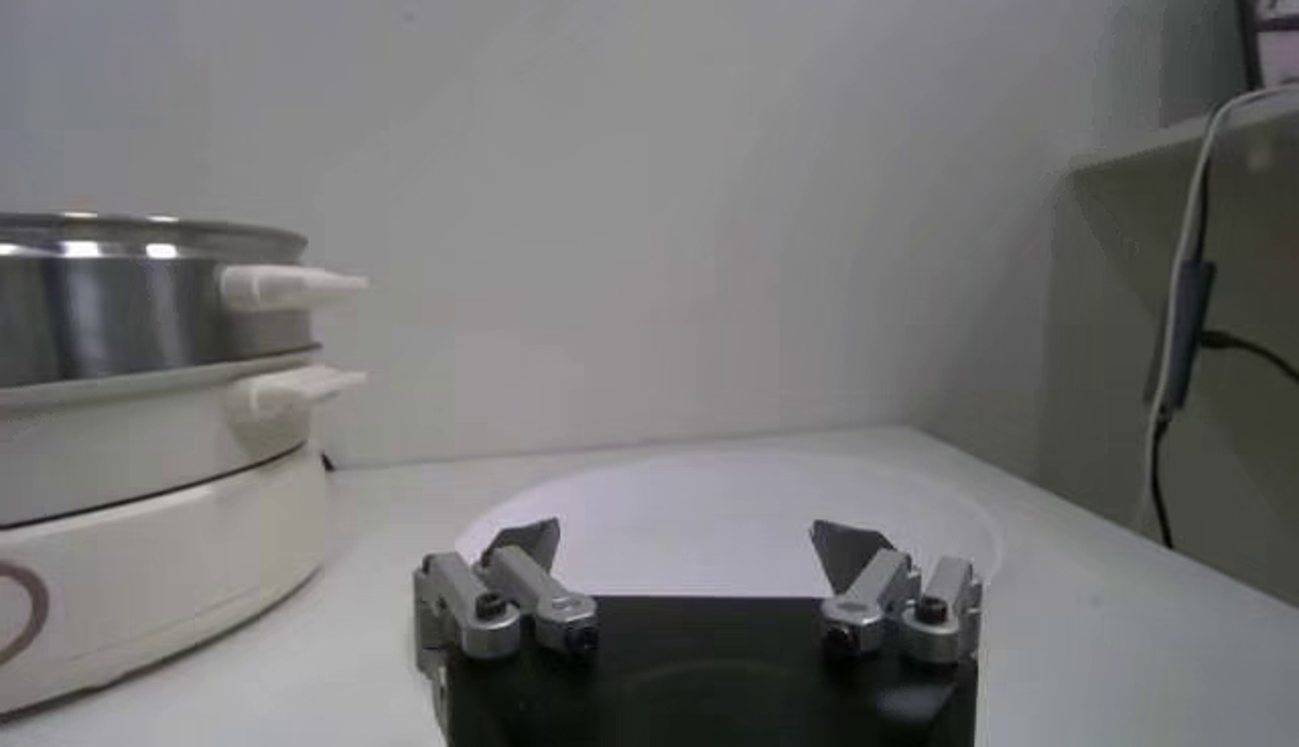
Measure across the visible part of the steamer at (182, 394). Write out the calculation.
Real size ≈ 21.4 cm
Edge pixels: (182, 220), (182, 650)
Apparent size = 650 - 220 = 430 px
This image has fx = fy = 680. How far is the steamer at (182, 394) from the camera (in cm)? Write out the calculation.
Distance from the camera = focal length * real size / apparent size = 680 * 21.4 / 430 = 33.8 cm
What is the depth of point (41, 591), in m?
0.291
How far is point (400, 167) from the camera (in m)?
0.691
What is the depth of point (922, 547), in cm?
39.3
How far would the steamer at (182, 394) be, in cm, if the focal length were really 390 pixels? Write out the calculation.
Distance from the camera = focal length * real size / apparent size = 390 * 21.4 / 430 = 19.4 cm
